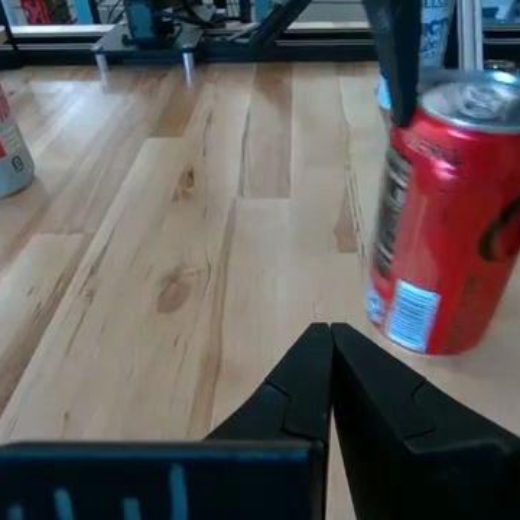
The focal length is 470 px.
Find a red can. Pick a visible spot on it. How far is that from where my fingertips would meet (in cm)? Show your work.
Where the fingertips would meet: pixel (332, 346), depth ≈ 11.0 cm
Red can: pixel (474, 158), depth ≈ 16.1 cm
Ahead = object depth - fingertip depth = 16.1 - 11.0 = 5.1 cm
Right of the fingertips ≈ 5.4 cm
Down from the fingertips ≈ -5.6 cm
Distance = sqrt(ahead^2 + right^2 + down^2) = sqrt(5.1^2 + 5.4^2 + (-5.6)^2) = 9.3 cm
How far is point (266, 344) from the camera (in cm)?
24.5
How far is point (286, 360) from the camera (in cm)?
8.3
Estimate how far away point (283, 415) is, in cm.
6.4
